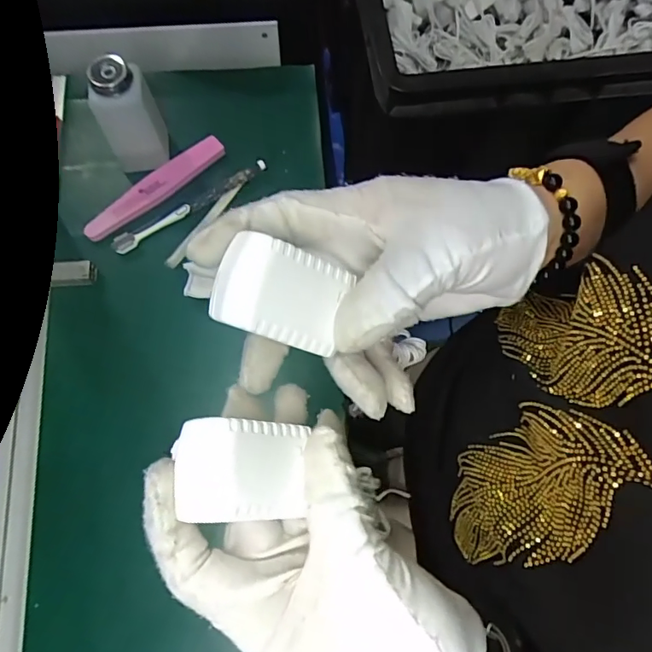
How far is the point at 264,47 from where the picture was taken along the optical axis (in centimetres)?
69.1

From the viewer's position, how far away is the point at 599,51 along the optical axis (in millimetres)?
653

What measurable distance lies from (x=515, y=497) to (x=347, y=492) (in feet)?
0.277

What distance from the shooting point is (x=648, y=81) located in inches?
18.09

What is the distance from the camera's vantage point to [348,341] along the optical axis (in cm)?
20.8

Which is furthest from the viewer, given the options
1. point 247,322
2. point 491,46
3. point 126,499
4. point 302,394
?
point 491,46

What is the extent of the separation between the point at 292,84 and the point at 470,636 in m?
0.582

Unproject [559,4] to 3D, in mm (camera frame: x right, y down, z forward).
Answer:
(325, -448, 706)

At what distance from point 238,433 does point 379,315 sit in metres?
0.072

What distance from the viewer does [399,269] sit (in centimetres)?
19.8

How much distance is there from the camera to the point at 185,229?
55.7 cm

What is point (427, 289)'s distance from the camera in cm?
19.8

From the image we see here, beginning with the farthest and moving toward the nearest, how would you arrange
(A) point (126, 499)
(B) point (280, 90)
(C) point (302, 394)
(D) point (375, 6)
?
(B) point (280, 90) > (A) point (126, 499) > (D) point (375, 6) > (C) point (302, 394)

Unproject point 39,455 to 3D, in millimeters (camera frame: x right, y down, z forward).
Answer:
(-281, 127, 497)

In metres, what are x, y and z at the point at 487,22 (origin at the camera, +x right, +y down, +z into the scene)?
(0.220, -0.413, 0.688)

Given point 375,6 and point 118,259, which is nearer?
point 375,6

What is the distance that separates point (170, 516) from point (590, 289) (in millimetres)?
192

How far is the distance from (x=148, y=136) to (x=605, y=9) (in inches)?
26.34

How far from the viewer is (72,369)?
52.6 cm

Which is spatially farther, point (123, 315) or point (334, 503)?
point (123, 315)

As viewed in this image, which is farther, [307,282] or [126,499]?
[126,499]

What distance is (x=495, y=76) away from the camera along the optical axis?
43.7 cm

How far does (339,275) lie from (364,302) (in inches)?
0.77
